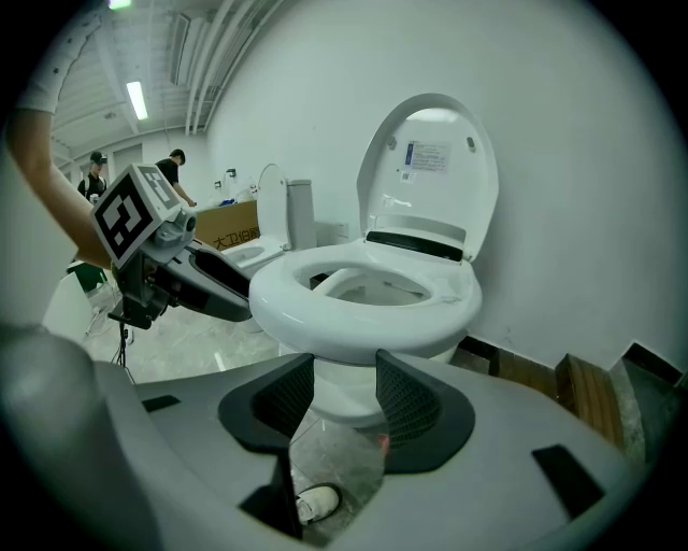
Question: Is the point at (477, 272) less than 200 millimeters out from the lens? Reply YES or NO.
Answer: NO

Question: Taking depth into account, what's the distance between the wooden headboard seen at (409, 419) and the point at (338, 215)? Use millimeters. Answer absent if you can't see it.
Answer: absent

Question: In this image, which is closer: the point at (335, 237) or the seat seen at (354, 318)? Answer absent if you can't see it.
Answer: seat seen at (354, 318)

